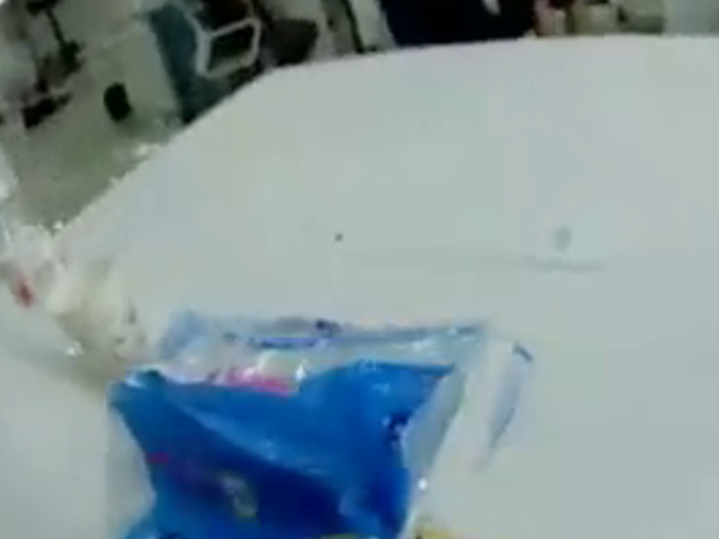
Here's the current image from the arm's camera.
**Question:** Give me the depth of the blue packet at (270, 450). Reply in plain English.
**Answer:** The distance between the lens and the blue packet at (270, 450) is 126 mm.

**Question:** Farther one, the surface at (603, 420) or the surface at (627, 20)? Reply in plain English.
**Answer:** For the surface at (603, 420) versus the surface at (627, 20), the deeper object is the surface at (627, 20).

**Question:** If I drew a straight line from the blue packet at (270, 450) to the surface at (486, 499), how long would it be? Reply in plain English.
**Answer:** A straight line from the blue packet at (270, 450) to the surface at (486, 499) would be 181 mm long.

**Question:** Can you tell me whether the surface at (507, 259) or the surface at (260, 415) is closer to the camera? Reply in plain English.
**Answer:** The nearer to the camera, of the surface at (507, 259) and the surface at (260, 415), is the surface at (260, 415).

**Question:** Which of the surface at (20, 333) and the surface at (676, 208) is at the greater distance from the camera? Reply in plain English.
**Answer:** Of the surface at (20, 333) and the surface at (676, 208), the more remote from the camera is the surface at (20, 333).

